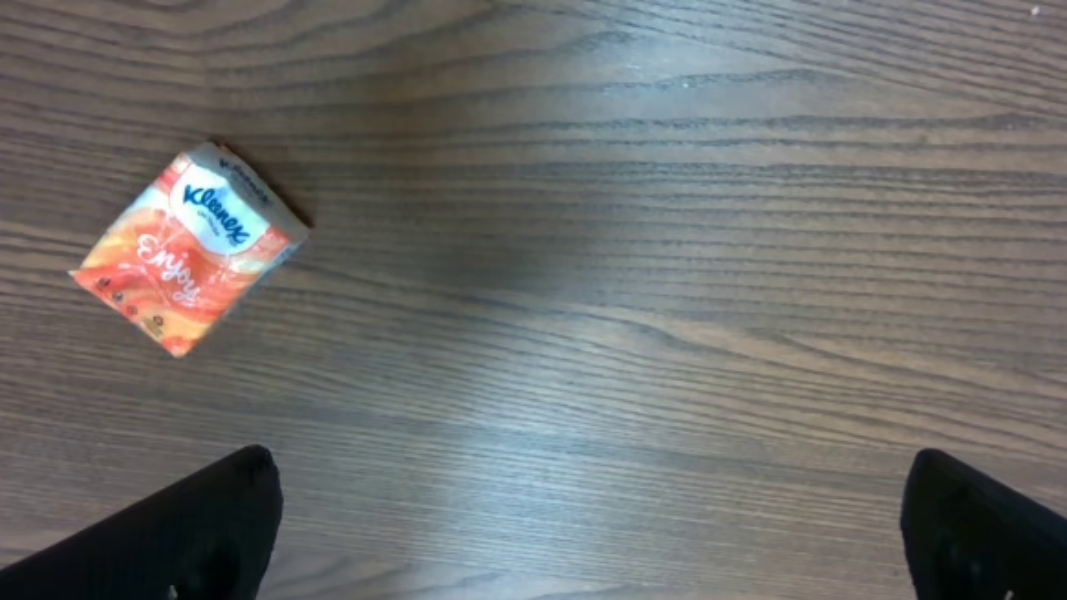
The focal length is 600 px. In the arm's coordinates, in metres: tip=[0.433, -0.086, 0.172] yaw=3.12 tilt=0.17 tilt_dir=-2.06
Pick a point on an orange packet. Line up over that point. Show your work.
Orange packet: pixel (207, 231)
Going straight down, the gripper lands at: (550, 229)
Gap right in the picture: about -0.134 m
Gap up in the picture: about 0.007 m
Picture right, in the arm's axes = (cos(yaw), sin(yaw)) = (cos(3.12), sin(3.12)) = (-1.000, 0.022)
Picture up, in the arm's axes = (-sin(yaw), cos(yaw)) = (-0.022, -1.000)
Move = gap right * picture right + gap up * picture up = -0.134 * (-1.000, 0.022) + 0.007 * (-0.022, -1.000) = (0.134, -0.010) m
Goal = tip + move = (0.433, -0.086) + (0.134, -0.010) = (0.567, -0.096) m
Distance to move = sqrt(0.134^2 + (-0.010)^2) = 0.134 m
Lined up before the move (within 0.02 m)? 0.134 >= 0.02, so no
